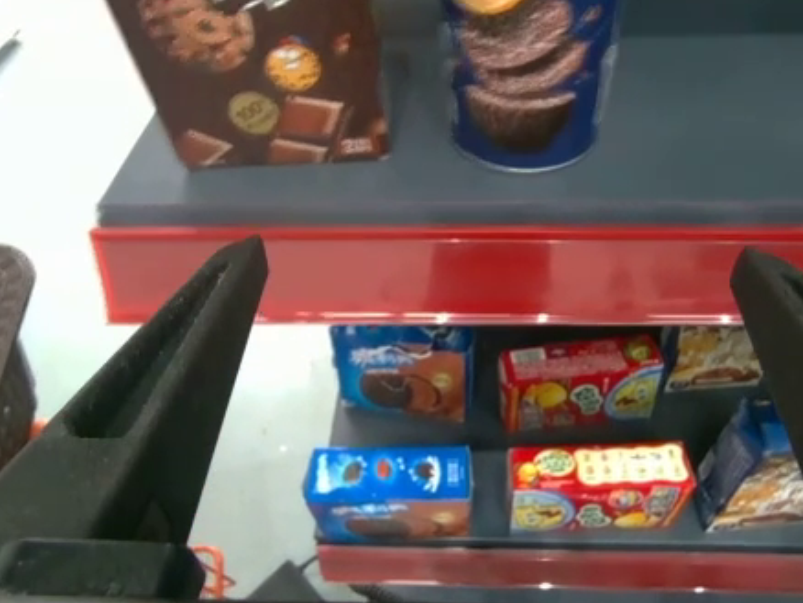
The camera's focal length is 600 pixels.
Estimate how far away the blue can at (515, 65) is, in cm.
20.7
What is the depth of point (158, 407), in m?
0.084
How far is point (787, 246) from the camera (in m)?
0.217
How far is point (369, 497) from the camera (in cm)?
45.2
